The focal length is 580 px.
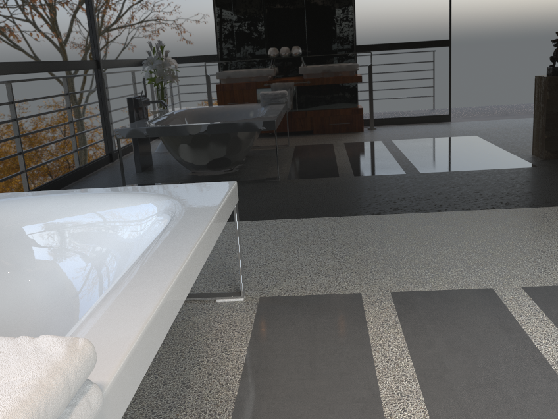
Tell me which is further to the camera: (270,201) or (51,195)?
(270,201)

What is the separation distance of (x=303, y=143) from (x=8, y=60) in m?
1.85

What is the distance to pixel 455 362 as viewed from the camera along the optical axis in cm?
189

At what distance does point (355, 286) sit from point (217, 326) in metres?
0.65

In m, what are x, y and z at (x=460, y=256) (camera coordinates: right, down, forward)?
(0.88, 0.23, 2.82)

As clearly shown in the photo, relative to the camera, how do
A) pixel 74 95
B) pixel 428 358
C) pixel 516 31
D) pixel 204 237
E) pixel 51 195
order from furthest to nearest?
pixel 74 95 → pixel 516 31 → pixel 51 195 → pixel 428 358 → pixel 204 237

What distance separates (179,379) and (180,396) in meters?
0.11

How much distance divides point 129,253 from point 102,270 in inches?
5.7

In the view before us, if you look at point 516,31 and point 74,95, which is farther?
point 74,95

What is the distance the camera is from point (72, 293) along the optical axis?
7.46 feet

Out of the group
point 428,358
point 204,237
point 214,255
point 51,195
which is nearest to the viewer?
point 204,237

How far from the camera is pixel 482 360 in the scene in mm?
1889

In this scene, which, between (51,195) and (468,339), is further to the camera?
(51,195)

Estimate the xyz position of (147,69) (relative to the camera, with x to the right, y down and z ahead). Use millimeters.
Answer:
(-789, -837, 3491)

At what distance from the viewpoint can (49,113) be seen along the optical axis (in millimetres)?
3596

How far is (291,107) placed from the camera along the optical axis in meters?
3.49

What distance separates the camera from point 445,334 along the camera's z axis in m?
2.07

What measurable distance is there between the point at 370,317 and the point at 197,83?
6.26 feet

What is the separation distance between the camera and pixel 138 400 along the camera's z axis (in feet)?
5.92

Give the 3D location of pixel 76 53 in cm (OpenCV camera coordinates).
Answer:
(-121, -93, 349)

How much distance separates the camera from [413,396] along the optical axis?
5.63 feet

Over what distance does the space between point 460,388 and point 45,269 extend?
1596mm

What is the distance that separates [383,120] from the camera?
348 centimetres
